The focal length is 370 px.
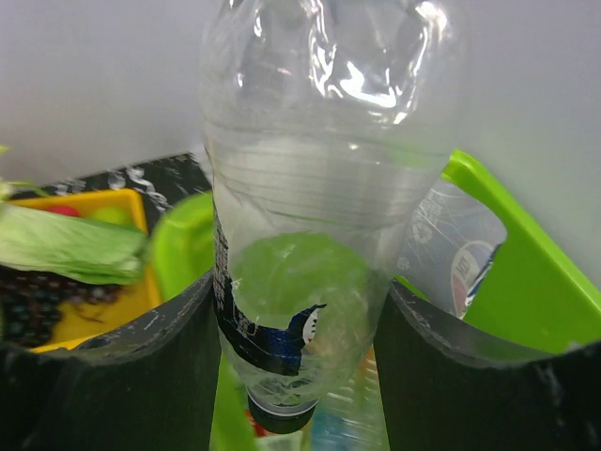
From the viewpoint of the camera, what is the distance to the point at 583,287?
285mm

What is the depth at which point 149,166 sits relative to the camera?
712mm

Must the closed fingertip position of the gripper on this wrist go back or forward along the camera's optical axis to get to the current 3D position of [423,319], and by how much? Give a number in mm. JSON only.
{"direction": "back", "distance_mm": 59}

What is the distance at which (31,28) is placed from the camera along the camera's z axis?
0.445 m

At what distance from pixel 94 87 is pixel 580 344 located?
0.665 metres

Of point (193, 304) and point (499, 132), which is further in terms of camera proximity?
point (499, 132)

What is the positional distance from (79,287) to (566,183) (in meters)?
0.588

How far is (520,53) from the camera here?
0.304 m

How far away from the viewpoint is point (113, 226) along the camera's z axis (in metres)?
0.485

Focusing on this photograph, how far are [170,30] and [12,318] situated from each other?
450 mm

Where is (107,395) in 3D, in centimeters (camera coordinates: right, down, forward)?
(-2.9, 2.4, 5.4)

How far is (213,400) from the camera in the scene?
115 millimetres

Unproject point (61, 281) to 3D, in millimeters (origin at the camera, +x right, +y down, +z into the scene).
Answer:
(-335, 72, 503)

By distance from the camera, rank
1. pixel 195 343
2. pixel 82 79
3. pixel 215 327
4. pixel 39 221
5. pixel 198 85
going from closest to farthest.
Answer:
pixel 195 343 < pixel 215 327 < pixel 39 221 < pixel 82 79 < pixel 198 85

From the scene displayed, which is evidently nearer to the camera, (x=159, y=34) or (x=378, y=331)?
(x=378, y=331)

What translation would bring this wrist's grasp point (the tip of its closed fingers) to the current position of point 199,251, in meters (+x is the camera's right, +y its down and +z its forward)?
(-0.066, -0.005, 0.089)

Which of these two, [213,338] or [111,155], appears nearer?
[213,338]

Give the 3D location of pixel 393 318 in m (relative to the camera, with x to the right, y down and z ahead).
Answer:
(0.025, 0.025, 0.103)

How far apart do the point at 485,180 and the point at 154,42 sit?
499 millimetres

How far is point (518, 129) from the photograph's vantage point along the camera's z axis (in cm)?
32.2

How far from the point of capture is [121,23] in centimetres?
49.5

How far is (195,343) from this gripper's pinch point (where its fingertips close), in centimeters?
6.1

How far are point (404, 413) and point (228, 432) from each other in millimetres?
106

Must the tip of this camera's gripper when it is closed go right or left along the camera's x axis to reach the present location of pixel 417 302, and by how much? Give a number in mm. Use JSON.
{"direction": "right", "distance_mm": 33}

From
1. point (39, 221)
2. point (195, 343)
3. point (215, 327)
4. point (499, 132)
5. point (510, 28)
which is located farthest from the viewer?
point (39, 221)

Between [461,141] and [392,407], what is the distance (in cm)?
32.6

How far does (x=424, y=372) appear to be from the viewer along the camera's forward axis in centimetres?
7.8
